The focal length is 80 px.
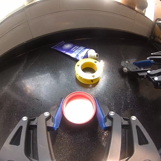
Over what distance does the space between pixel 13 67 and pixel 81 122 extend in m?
0.27

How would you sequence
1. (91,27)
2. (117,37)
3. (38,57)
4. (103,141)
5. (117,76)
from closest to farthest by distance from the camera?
(103,141)
(117,76)
(38,57)
(91,27)
(117,37)

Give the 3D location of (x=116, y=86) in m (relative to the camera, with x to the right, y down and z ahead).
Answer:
(0.076, 0.013, 0.147)

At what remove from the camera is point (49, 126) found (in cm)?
6.0

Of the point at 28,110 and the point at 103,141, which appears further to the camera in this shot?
the point at 28,110

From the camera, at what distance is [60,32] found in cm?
21.2

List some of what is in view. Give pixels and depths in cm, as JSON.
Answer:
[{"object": "yellow plastic spool", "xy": [88, 71], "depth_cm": 16.8}, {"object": "white tiled wall", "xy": [78, 22], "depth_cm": 20.7}, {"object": "red jar lid", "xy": [78, 107], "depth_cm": 11.2}, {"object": "car", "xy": [128, 67], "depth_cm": 15.1}, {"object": "blue uncapped tube", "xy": [74, 50], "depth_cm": 19.3}]

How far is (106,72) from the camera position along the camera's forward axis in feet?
0.55

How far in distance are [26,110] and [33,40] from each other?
8.75 inches

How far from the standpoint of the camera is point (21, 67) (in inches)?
7.15

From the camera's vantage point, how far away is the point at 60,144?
0.09 meters

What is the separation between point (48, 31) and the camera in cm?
20.9

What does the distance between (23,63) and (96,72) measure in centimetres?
22.6

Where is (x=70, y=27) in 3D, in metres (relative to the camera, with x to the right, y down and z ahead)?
(-0.035, -0.187, 0.218)

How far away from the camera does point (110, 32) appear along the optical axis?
0.25 meters

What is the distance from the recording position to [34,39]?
201 mm

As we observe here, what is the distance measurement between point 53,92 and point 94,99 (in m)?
0.08

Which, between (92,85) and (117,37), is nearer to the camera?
(92,85)
